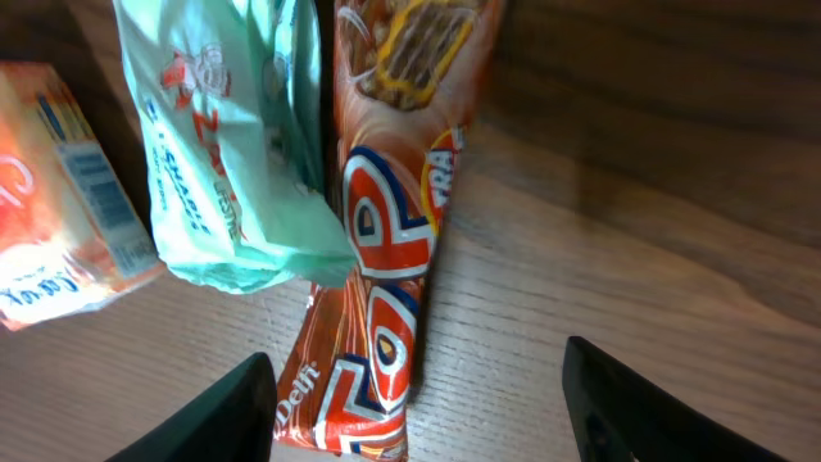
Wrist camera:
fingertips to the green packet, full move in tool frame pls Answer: 41 mm to the left, 68 mm up, 28 mm forward
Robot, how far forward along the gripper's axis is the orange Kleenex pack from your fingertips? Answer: 35 mm
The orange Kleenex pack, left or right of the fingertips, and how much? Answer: 97 mm to the left
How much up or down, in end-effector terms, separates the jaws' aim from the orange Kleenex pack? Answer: 14 mm up
